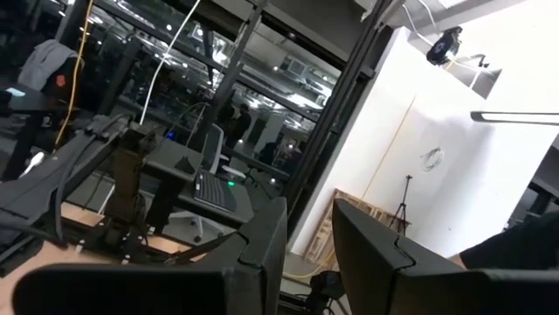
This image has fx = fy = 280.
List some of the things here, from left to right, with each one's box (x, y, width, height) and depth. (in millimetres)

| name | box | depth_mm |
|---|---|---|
| gray jacket | [17, 39, 61, 51] | 2514 |
| office chair | [169, 124, 73, 118] | 2663 |
| laptop | [194, 170, 43, 43] | 1319 |
| wooden pallet | [304, 189, 90, 81] | 3623 |
| black tripod | [389, 175, 23, 60] | 3306 |
| coiled white cable | [420, 147, 25, 25] | 3214 |
| linear light fixture | [471, 111, 88, 15] | 2462 |

